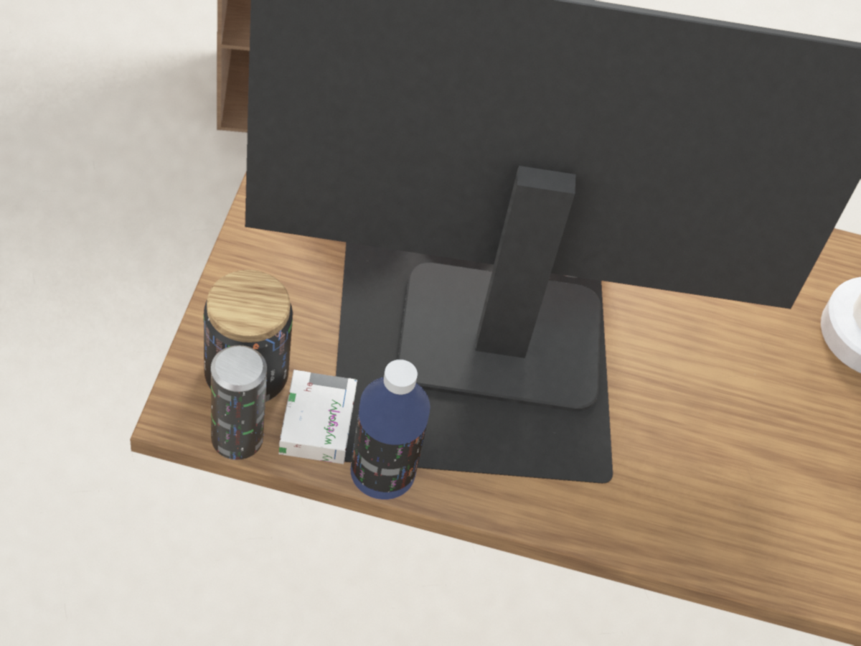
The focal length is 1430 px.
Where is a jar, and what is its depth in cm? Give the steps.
Pixel: (250, 323)
Endpoints: (204, 335), (290, 335)
Apparent size = 290 - 204 = 86 px
Physical size ≈ 8.6 cm
Distance = focal length * physical size / apparent size = 1430 * 8.6 / 86 = 143.0 cm
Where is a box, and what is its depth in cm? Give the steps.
Pixel: (318, 417)
Endpoints: (310, 458), (324, 374)
Apparent size = sqrt((324 - 310)^2 + (458 - 374)^2) = 85 px
Physical size ≈ 9.2 cm
Distance = focal length * physical size / apparent size = 1430 * 9.2 / 85 = 154.8 cm
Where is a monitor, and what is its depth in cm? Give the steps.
Pixel: (548, 165)
Endpoints: (245, 196), (841, 212)
Apparent size = sqrt((841 - 245)^2 + (212 - 196)^2) = 596 px
Physical size ≈ 58.2 cm
Distance = focal length * physical size / apparent size = 1430 * 58.2 / 596 = 139.6 cm
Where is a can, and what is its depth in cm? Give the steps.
Pixel: (237, 402)
Endpoints: (211, 402), (265, 402)
Apparent size = 265 - 211 = 54 px
Physical size ≈ 5.2 cm
Distance = focal length * physical size / apparent size = 1430 * 5.2 / 54 = 137.7 cm
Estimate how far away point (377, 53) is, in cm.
126.2
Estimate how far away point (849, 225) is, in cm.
279.9
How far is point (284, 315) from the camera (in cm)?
141.0
